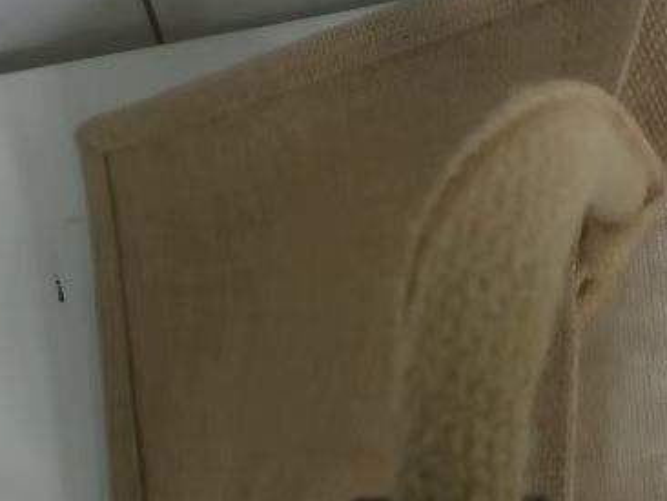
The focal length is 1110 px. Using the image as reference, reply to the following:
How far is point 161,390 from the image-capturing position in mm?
477

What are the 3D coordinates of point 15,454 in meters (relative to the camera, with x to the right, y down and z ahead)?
(-0.141, 0.091, 0.503)

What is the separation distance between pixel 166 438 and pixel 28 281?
4.27 inches

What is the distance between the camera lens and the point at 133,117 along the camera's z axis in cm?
49.9

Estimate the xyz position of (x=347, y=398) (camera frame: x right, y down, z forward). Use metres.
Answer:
(0.005, 0.056, 0.419)

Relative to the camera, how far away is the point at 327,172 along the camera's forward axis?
0.439 metres

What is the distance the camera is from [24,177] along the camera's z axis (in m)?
0.539

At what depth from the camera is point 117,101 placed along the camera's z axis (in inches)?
21.54

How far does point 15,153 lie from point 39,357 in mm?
100

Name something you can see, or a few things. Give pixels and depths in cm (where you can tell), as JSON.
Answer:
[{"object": "bag", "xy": [279, 321], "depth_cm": 44.2}, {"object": "handle", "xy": [502, 339]}]

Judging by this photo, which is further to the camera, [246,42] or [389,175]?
[246,42]

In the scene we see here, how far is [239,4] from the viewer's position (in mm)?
574

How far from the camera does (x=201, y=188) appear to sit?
0.476 metres

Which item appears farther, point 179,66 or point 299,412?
point 179,66

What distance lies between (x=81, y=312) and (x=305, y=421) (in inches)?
5.64

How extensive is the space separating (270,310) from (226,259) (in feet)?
0.107

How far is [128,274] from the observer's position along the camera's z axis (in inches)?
19.54

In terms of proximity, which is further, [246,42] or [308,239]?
[246,42]
